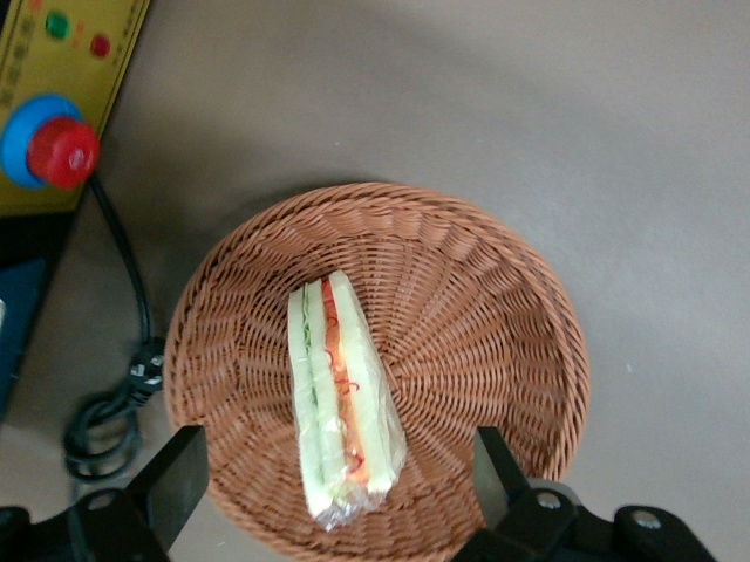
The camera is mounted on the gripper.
Imagine looking back at the camera from the far side of the scene. Would the red stop button located at (47,141) be on your right or left compared to the sandwich located at (340,393)? -> right
Which of the red stop button located at (47,141) or the sandwich located at (340,393) could be slid left, as the camera sees it, without getting any closer to the other? -> the red stop button
